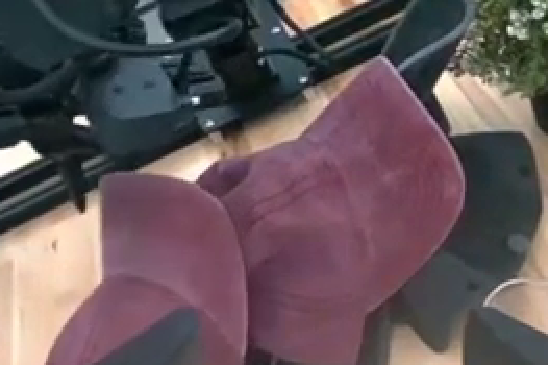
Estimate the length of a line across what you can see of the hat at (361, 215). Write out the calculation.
Actual span ≈ 16.8 cm
Endpoints: (249, 289), (453, 156)
Span in the image = √((453 − 249)² + (289 − 156)²) = 244 px
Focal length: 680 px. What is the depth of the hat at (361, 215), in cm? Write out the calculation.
Depth = focal length × actual span ÷ span in the image = 680 × 16.8 ÷ 244 = 46.8 cm
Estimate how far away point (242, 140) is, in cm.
70.5
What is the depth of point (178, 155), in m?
0.728
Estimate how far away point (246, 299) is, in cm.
48.5
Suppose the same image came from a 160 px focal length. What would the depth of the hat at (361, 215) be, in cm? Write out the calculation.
Depth = focal length × actual span ÷ span in the image = 160 × 16.8 ÷ 244 = 11.0 cm
